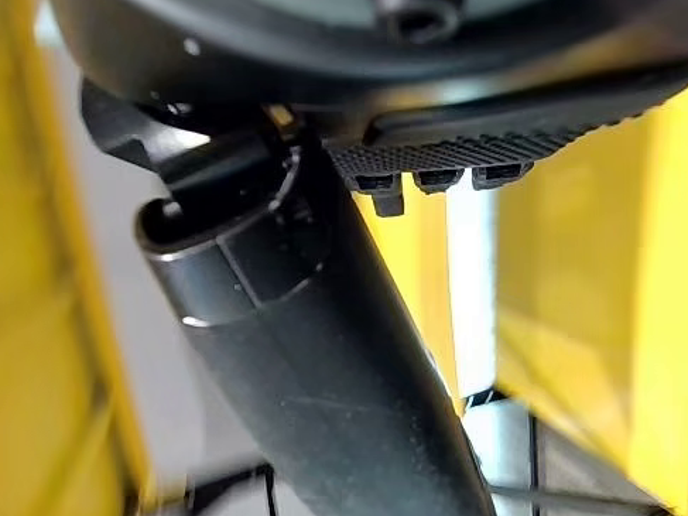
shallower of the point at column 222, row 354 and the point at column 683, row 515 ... The point at column 222, row 354
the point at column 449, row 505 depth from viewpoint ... 8.0 cm
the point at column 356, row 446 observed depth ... 6.8 cm
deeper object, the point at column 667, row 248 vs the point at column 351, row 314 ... The point at column 667, row 248
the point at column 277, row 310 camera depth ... 5.8 cm
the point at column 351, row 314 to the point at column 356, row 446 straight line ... 2.3 cm
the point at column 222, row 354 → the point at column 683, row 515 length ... 72.9 cm
